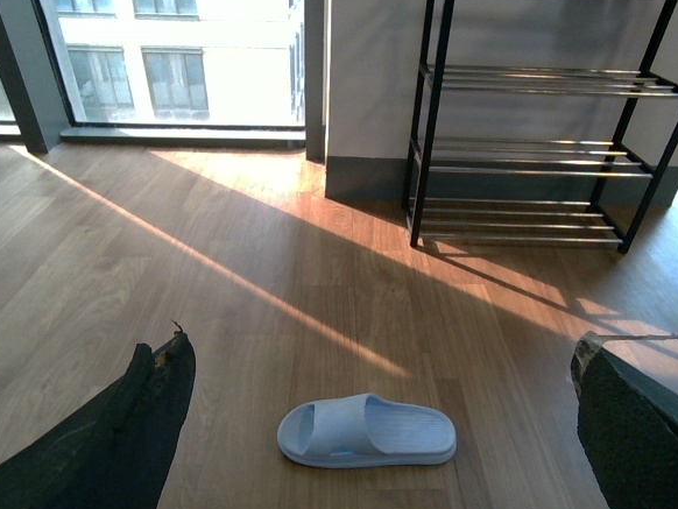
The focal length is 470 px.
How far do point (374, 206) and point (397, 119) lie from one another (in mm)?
224

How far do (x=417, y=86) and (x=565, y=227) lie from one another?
485mm

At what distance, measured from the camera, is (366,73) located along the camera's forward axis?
108.0 cm

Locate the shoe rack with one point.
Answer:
(513, 148)

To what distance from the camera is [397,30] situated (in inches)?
40.29

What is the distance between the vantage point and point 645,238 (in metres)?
1.10

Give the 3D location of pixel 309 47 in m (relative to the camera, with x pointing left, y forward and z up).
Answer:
(0.083, 1.291, 0.580)

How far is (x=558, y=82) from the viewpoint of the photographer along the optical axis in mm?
1027

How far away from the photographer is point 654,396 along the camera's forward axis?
78 millimetres

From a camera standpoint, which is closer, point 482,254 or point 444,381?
point 444,381

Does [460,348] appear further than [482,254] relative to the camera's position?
No

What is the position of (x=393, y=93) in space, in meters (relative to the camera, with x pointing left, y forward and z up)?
(-0.129, 1.106, 0.384)

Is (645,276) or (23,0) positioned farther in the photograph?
(23,0)

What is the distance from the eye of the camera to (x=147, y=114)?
5.632 ft

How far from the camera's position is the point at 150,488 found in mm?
81

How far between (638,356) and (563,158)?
0.61 m

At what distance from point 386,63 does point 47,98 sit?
3.783 ft

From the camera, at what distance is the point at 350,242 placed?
1.05 m
